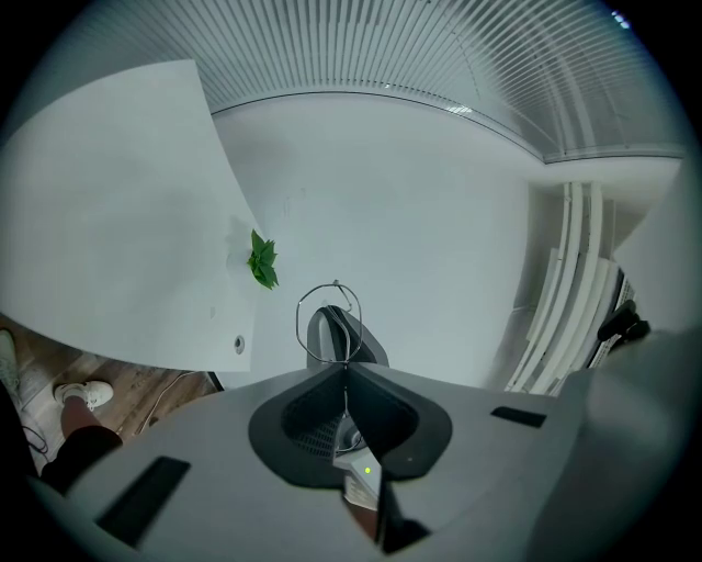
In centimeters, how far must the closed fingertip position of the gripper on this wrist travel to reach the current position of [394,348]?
75.3

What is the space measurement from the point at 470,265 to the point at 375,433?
38.09 inches

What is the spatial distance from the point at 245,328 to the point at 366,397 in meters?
0.601

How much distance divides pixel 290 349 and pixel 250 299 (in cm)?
28.5

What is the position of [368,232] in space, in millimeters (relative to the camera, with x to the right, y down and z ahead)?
(72, -212, 719)

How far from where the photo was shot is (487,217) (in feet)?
2.466

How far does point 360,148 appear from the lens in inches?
22.74

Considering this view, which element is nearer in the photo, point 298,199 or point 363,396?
point 363,396

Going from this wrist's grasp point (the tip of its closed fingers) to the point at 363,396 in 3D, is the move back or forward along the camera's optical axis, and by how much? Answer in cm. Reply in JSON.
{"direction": "back", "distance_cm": 3.1}

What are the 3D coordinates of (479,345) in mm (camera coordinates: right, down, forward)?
(809, 415, 854)

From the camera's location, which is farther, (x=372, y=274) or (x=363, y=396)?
(x=372, y=274)

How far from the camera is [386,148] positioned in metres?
0.581

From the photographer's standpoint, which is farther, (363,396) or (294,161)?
(294,161)

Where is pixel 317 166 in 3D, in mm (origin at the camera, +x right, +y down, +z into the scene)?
(-145, -480, 613)

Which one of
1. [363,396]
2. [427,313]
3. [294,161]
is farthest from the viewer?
[427,313]

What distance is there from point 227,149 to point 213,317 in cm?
67.3

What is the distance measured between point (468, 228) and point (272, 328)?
1.094 meters

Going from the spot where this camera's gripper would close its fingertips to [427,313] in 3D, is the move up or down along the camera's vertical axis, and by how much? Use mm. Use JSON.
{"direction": "down", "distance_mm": 117}

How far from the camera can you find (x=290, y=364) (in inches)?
26.29

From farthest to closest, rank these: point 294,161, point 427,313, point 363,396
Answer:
point 427,313 → point 294,161 → point 363,396

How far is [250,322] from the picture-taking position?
561mm

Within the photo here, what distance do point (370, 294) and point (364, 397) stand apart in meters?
0.681

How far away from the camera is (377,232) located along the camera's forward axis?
0.722 metres

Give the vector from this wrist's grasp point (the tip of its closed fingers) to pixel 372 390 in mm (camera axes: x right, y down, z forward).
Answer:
(2, 2, -36)

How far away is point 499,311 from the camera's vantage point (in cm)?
85.6

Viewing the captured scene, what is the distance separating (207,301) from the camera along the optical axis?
0.346 meters

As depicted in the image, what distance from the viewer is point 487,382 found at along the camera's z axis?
0.919 meters
